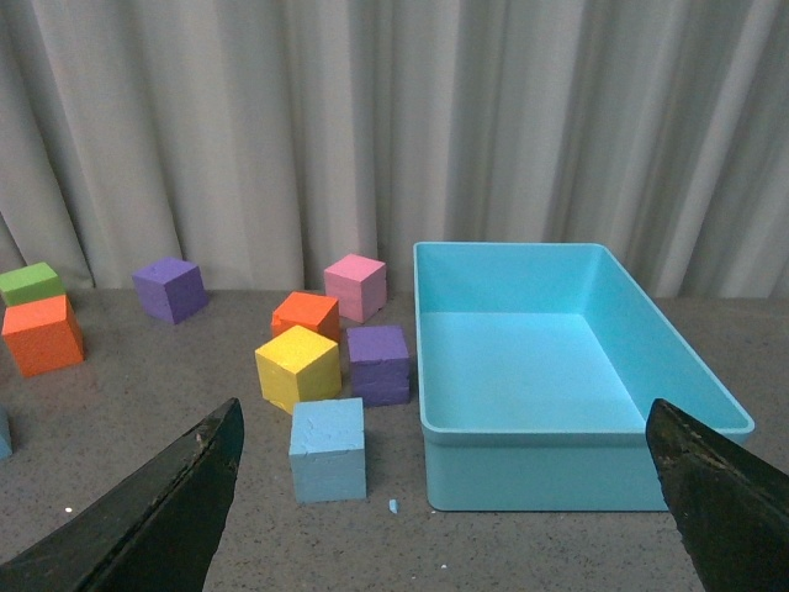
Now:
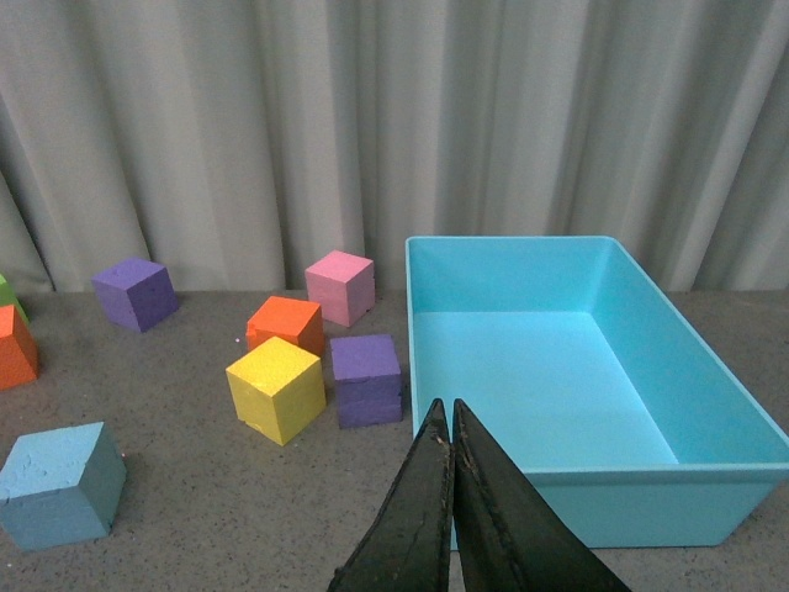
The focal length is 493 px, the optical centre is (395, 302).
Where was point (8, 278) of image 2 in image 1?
[57, 273]
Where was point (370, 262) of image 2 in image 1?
[383, 264]
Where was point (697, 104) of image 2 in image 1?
[682, 126]
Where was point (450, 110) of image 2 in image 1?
[457, 128]
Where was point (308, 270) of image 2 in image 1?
[327, 270]
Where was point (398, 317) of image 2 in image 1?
[407, 315]
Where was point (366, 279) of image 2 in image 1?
[379, 279]
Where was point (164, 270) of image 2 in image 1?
[197, 269]
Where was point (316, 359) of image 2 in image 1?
[334, 344]
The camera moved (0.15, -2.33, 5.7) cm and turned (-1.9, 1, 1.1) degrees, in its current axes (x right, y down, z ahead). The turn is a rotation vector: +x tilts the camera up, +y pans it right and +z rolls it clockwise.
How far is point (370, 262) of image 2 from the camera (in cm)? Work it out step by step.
In image 1: (383, 264)
Lens distortion: small
Corrected for the turn = (383, 264) rotated by (1.9, -1, -1.1) degrees = (373, 248)
Parallax in y = 248 − 262 = -14 px
Pixels from centre = 248 − 302 = -54 px
Depth = (focal length × move down − pixels from centre × move ahead) ÷ parallax = (493 × (-2.33) − (-54) × 5.7) ÷ (-14) = (-1148.69 − (-307.8)) ÷ (-14) = -840.89 ÷ (-14) = 60.1 cm
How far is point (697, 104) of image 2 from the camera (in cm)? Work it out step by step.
In image 1: (682, 126)
Lens distortion: small
Corrected for the turn = (682, 126) rotated by (1.9, -1, -1.1) degrees = (671, 104)
Parallax in x = 671 − 697 = -26 px
Pixels from centre = 671 − 395 = 276 px
Depth = (focal length × move right − pixels from centre × move ahead) ÷ parallax = (493 × 0.15 − 276 × 5.7) ÷ (-26) = (73.95 − 1573.2) ÷ (-26) = -1499.25 ÷ (-26) = 57.7 cm
